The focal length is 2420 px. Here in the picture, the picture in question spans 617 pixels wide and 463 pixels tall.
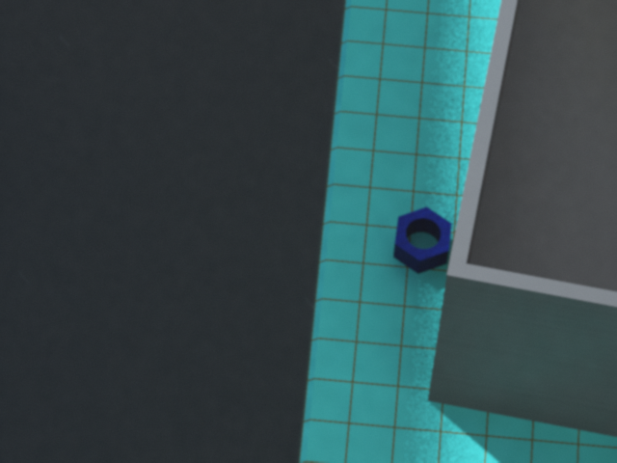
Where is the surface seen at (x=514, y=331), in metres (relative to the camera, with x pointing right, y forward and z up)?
(0.055, 0.648, -0.027)

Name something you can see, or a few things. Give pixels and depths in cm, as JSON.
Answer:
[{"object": "nut", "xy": [427, 226], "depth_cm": 71.8}]

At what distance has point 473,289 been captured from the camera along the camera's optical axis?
0.633 meters

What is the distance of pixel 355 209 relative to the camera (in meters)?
0.725

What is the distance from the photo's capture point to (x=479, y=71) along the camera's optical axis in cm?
75.1

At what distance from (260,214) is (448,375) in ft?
3.267

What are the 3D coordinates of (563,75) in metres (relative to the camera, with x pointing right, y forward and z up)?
(0.079, 0.747, 0.048)

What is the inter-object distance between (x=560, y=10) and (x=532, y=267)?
9.3cm

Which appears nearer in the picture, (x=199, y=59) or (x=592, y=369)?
(x=592, y=369)

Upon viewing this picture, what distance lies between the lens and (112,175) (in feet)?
5.521

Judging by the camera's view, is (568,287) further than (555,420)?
No

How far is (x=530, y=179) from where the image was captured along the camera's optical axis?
728 mm

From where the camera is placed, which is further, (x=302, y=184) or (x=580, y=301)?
(x=302, y=184)

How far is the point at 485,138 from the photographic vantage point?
650 millimetres

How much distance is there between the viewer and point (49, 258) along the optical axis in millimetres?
1649

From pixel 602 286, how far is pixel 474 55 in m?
0.090

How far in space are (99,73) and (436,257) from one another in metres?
1.039

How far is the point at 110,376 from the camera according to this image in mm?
1606
